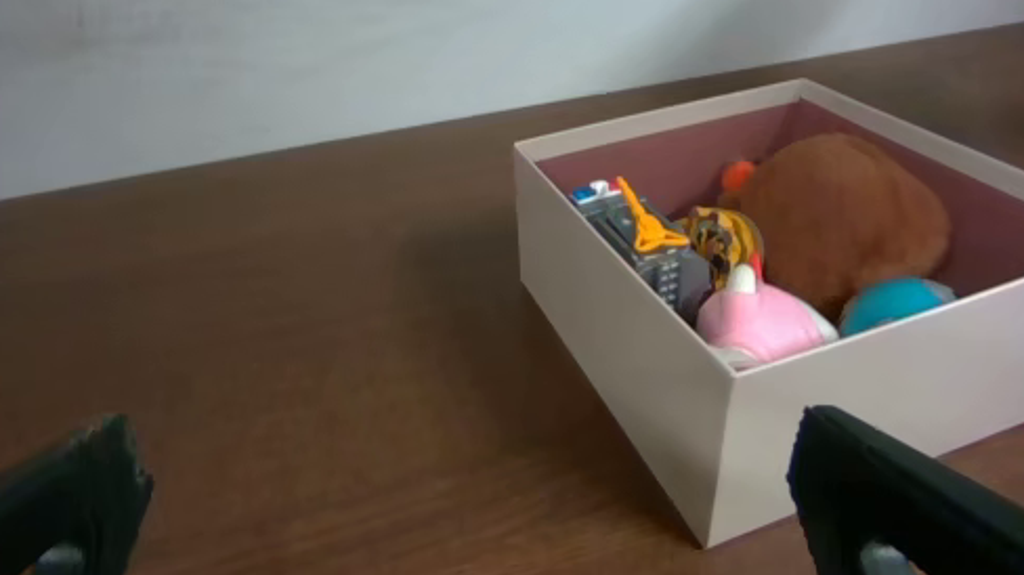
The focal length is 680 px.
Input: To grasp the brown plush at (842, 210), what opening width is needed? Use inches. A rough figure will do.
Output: roughly 3 in
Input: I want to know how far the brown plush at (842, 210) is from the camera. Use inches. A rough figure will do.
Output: roughly 13 in
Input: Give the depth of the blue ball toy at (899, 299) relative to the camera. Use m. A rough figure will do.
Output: roughly 0.29 m
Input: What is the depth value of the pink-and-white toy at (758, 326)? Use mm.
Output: roughly 293 mm
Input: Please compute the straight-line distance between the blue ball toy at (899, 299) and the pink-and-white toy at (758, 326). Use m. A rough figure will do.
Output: roughly 0.06 m
